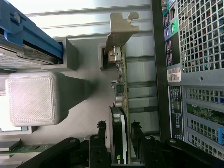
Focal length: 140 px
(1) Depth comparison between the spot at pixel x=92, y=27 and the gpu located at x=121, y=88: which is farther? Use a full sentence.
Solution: Between the gpu located at x=121, y=88 and the spot at pixel x=92, y=27, the one that lies farther from the camera is the spot at pixel x=92, y=27.
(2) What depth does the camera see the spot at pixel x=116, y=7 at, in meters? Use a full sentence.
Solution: Looking through the camera, the spot at pixel x=116, y=7 is about 0.213 m away.
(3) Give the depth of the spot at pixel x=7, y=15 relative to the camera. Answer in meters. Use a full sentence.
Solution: The spot at pixel x=7, y=15 appears at a camera distance of 0.078 m.
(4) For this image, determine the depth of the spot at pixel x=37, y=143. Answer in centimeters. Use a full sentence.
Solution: The spot at pixel x=37, y=143 appears at a camera distance of 21.1 cm.
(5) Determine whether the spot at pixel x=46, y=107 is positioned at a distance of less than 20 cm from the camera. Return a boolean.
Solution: True
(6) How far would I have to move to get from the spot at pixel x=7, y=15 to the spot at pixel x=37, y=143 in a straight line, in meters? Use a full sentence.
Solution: The spot at pixel x=7, y=15 and the spot at pixel x=37, y=143 are 0.193 m apart.
